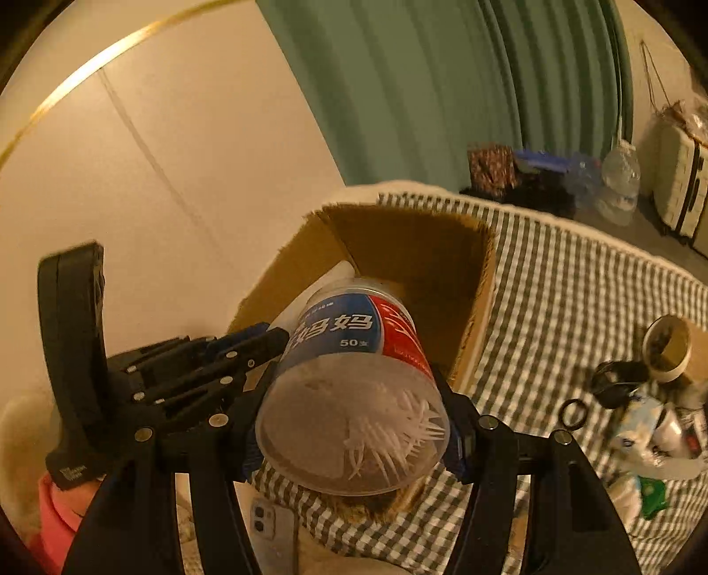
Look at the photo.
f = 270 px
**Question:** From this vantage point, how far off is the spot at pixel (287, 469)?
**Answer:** Maybe 8.0 centimetres.

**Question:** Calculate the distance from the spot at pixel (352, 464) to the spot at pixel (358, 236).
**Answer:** It's about 28.2 centimetres.

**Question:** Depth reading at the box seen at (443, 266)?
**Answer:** 30.0 centimetres, roughly.

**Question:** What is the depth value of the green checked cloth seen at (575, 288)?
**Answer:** Its depth is about 27.8 centimetres.

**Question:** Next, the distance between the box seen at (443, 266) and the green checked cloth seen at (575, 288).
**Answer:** 19.9 centimetres or so.

